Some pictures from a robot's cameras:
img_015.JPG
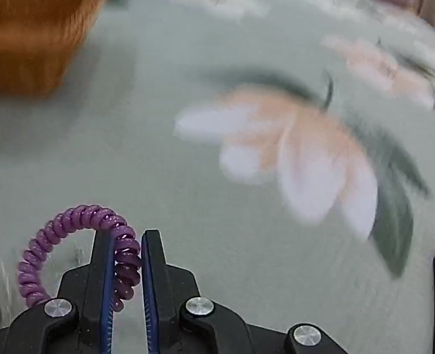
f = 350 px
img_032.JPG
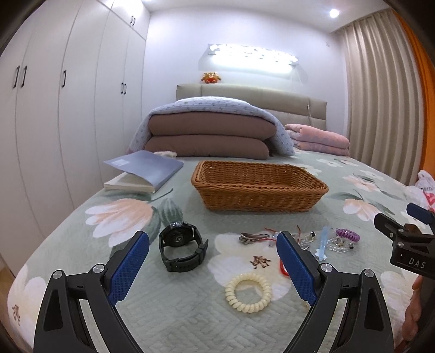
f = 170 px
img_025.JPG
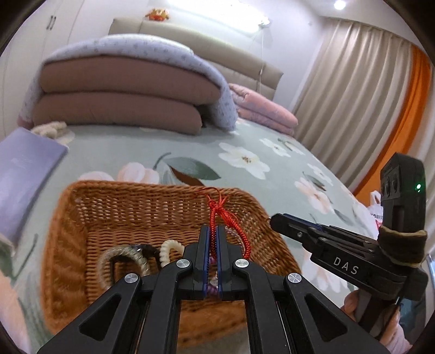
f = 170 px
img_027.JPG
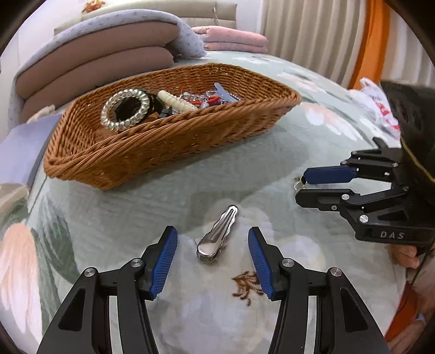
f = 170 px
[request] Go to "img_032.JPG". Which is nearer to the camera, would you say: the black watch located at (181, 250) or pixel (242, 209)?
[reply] The black watch located at (181, 250).
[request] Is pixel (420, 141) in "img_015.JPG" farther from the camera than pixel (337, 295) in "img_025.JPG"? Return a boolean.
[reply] True
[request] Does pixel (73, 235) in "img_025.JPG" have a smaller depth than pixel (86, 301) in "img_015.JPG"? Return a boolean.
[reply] False
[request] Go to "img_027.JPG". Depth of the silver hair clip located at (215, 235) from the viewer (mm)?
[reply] ~119 millimeters.
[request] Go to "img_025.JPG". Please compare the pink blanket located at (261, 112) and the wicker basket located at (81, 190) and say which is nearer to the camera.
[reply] The wicker basket.
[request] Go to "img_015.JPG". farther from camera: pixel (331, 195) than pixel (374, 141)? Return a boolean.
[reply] False
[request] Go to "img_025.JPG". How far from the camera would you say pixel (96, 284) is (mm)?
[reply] ~132 millimeters.
